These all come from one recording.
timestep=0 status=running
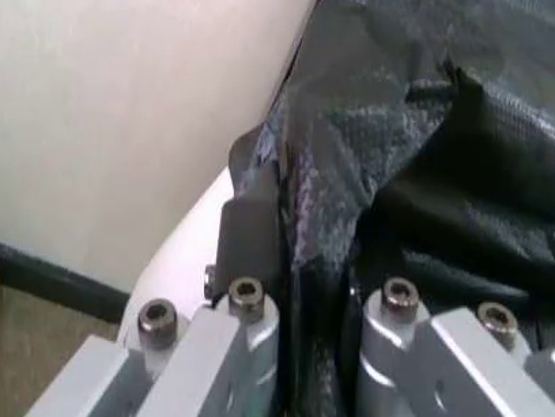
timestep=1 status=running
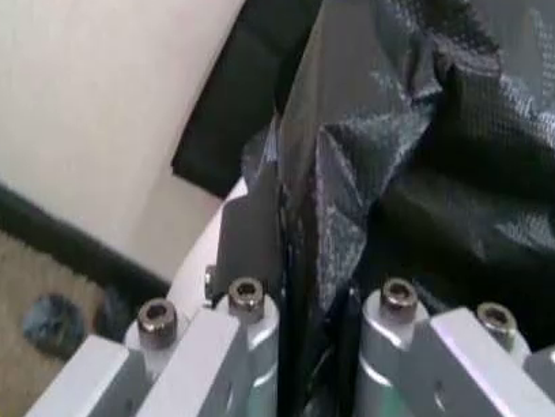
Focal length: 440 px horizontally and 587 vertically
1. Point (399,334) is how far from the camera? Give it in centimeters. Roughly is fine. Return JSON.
{"result_cm": 9}
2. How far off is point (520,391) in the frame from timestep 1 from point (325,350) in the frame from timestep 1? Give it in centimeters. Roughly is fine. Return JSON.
{"result_cm": 4}
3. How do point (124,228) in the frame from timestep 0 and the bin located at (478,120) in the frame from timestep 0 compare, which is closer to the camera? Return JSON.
{"result": "bin located at (478,120) in the frame from timestep 0"}
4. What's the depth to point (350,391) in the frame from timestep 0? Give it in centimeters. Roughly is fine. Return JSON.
{"result_cm": 10}
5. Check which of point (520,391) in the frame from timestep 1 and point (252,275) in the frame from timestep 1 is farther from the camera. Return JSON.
{"result": "point (252,275) in the frame from timestep 1"}
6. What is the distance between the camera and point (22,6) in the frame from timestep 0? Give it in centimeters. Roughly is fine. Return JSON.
{"result_cm": 33}
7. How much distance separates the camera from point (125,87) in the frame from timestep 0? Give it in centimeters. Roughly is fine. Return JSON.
{"result_cm": 38}
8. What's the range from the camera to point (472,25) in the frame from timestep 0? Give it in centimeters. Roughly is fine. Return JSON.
{"result_cm": 12}
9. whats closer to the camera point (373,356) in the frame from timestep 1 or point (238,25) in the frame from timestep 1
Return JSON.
{"result": "point (373,356) in the frame from timestep 1"}
